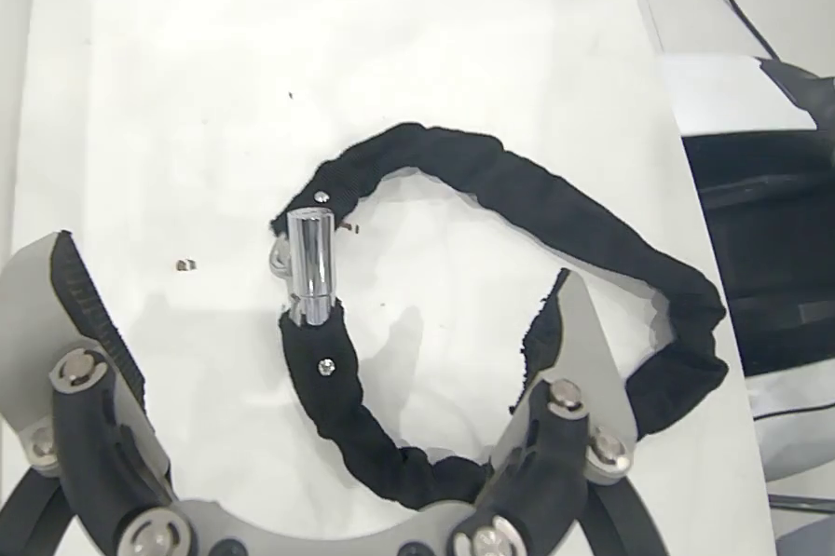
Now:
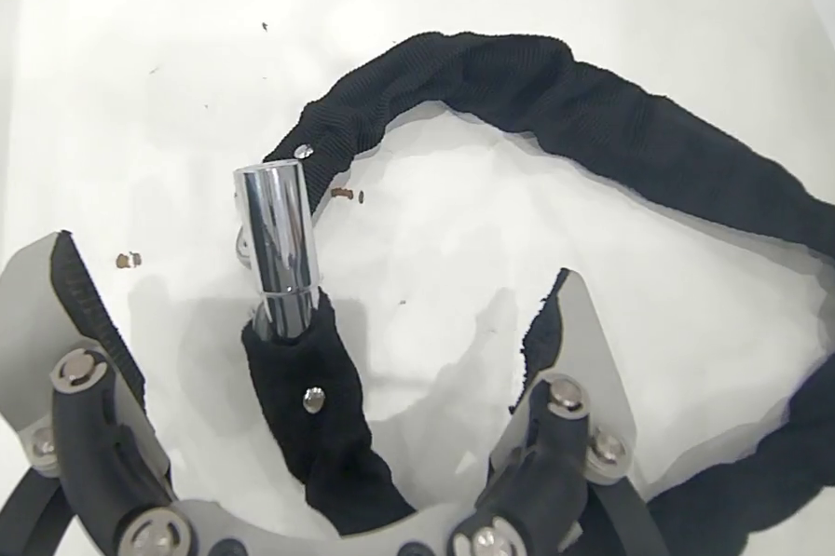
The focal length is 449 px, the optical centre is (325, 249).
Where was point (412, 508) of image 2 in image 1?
[385, 440]
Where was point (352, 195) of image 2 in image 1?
[351, 227]
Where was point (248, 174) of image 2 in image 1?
[304, 220]
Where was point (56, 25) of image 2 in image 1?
[122, 73]
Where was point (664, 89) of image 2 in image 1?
[561, 170]
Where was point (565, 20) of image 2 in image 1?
[501, 111]
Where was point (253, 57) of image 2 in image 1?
[281, 117]
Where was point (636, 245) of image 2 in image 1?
[537, 273]
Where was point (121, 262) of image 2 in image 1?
[180, 266]
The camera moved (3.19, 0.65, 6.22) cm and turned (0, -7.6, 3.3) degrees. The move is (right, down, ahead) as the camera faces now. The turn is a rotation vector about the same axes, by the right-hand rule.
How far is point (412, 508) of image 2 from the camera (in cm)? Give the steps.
Same point in image 1: (385, 440)
Lens distortion: small
Corrected for the turn = (385, 440) rotated by (0, 7.6, -3.3) degrees = (458, 440)
Disparity in y = 440 - 508 = -68 px
Pixels from centre = 440 - 249 = 191 px
Depth = (focal length * move down - pixels from centre * move ahead) / disparity = (449 * 0.65 - 191 * 6.22) / (-68) = (291.85 - 1188.02) / (-68) = -896.17 / (-68) = 13.2 cm
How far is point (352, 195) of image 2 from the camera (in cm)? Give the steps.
Same point in image 1: (351, 227)
Lens distortion: small
Corrected for the turn = (351, 227) rotated by (0, 7.6, -3.3) degrees = (410, 223)
Disparity in x = 410 - 352 = 58 px
Pixels from centre = 410 - 325 = 85 px
Depth = (focal length * move right - pixels from centre * move ahead) / disparity = (449 * 3.19 - 85 * 6.22) / 58 = (1432.31 - 528.7) / 58 = 903.61 / 58 = 15.6 cm
